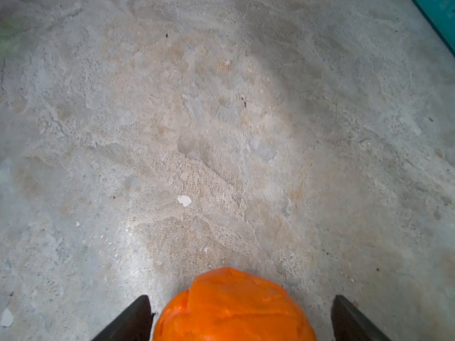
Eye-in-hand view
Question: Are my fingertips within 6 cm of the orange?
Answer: yes

